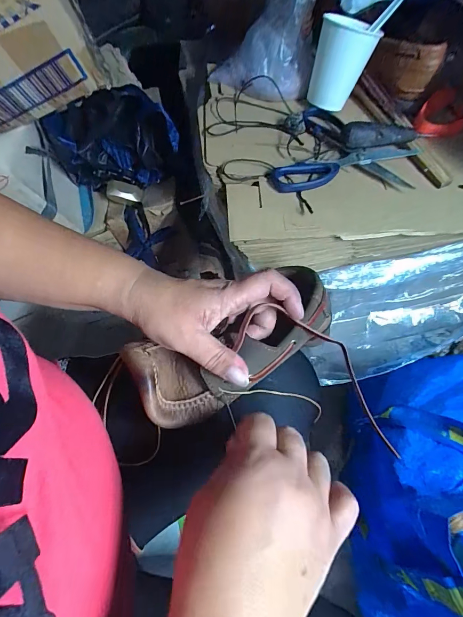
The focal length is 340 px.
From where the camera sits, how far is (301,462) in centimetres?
20.2

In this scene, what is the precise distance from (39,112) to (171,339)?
35.0 centimetres

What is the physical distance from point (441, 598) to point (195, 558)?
9.78 inches

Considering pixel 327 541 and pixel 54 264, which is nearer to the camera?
pixel 327 541

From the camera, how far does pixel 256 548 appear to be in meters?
0.168

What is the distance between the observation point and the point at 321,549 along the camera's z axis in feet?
0.605

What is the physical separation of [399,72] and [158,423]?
0.503m

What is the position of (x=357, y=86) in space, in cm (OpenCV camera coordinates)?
(16.5, -29.2, 44.6)

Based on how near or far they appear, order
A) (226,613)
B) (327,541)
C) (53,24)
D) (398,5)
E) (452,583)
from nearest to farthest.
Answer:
(226,613), (327,541), (452,583), (53,24), (398,5)

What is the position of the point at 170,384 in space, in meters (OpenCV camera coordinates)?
(-0.050, 0.063, 0.283)

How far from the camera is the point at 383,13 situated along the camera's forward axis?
1.318 ft

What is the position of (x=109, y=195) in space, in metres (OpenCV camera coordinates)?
(-0.183, -0.169, 0.509)

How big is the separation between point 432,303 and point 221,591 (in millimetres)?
399

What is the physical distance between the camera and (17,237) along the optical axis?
0.263 meters

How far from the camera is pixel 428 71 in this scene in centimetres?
41.4

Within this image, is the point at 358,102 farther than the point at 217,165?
Yes

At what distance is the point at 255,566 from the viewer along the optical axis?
163 millimetres

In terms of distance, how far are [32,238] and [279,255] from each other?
0.237 m

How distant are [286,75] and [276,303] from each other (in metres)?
0.348

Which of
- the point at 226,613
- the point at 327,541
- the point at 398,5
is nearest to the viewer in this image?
the point at 226,613

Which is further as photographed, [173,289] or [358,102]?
[358,102]

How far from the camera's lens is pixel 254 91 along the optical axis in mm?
462

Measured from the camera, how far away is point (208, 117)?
1.460ft
